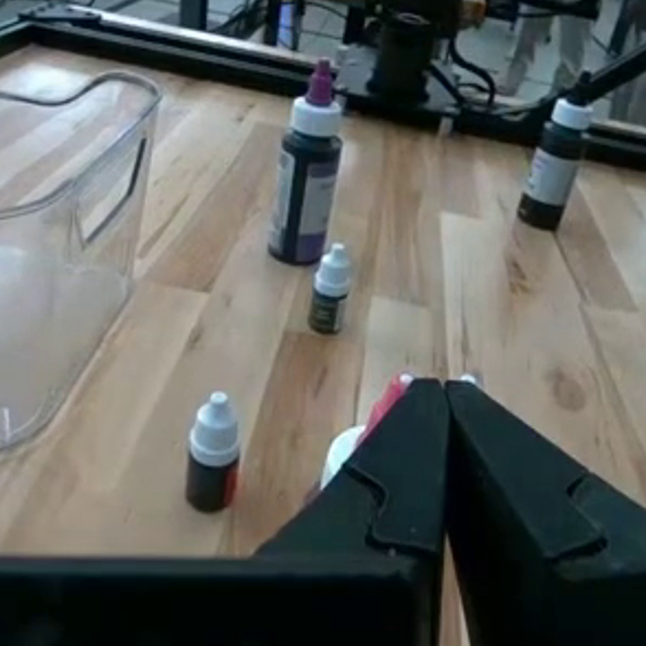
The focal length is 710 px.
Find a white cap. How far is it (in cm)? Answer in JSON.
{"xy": [214, 440], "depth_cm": 25.0}
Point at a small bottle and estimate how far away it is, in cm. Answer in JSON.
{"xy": [310, 148], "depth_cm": 39.6}
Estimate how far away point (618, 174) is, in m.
0.71
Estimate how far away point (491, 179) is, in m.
0.63
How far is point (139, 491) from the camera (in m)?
0.26
